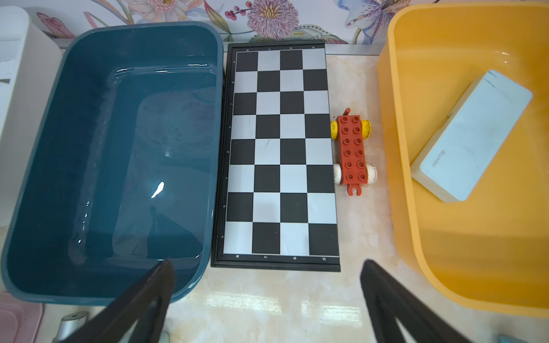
lateral delta fingertips to the yellow tub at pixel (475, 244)
Give it in mm.
Answer:
right: 273 millimeters
From the tips of the fingers, how far forward along the approach axis is the yellow tub in mm?
Answer:
122 millimeters
